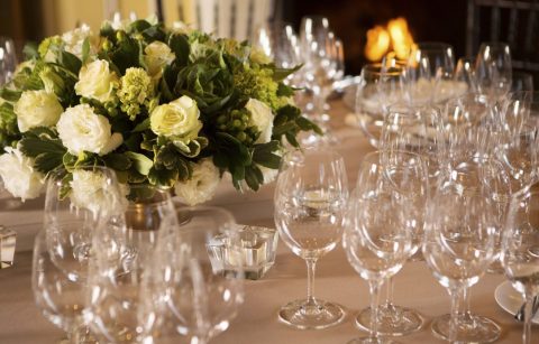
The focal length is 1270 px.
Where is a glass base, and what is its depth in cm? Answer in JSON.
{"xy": [311, 315], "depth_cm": 146.5}
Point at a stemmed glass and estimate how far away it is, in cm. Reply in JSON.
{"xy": [310, 224], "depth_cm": 148.2}
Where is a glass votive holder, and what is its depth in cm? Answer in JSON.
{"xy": [246, 253], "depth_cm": 156.3}
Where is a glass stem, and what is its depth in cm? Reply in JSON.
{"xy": [374, 307], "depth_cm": 139.3}
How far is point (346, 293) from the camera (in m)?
1.528
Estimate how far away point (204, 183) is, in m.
1.607
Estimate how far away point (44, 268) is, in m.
1.333
